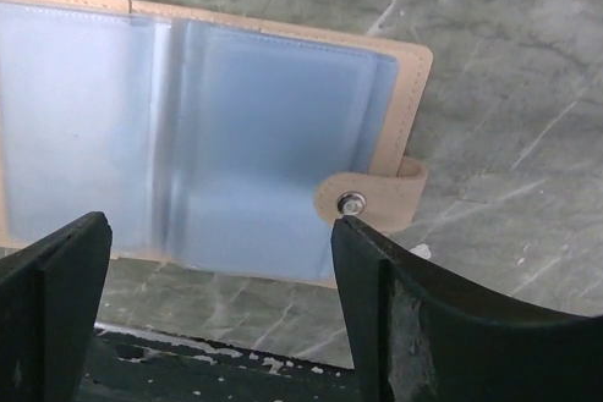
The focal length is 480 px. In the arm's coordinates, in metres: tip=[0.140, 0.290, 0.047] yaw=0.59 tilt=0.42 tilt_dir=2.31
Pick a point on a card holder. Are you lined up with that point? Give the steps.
Card holder: at (198, 126)
Spot straight below the gripper: (237, 166)
Offset right in the image ≈ -0.014 m
Offset up in the image ≈ 0.017 m
Image right, in the arm's axes = (cos(yaw), sin(yaw)) = (cos(0.59), sin(0.59)) = (0.831, 0.556)
Image up, in the arm's axes = (-sin(yaw), cos(yaw)) = (-0.556, 0.831)
Move = offset right × image right + offset up × image up = -0.014 × (0.831, 0.556) + 0.017 × (-0.556, 0.831) = (-0.021, 0.006) m
Target = tip + move = (0.140, 0.290) + (-0.021, 0.006) = (0.119, 0.296) m
Distance to move = √((-0.021)² + 0.006²) = 0.022 m
Lined up (within 0.02 m)? 0.022 ≥ 0.02, so no
